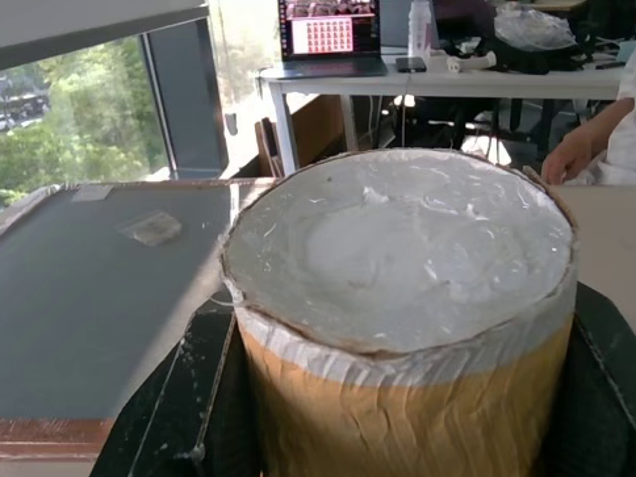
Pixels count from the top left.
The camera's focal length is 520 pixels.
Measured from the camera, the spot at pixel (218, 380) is 6.6 cm away.
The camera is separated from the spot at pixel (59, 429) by 30.4 cm.
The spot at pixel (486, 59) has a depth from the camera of 127.9 cm.
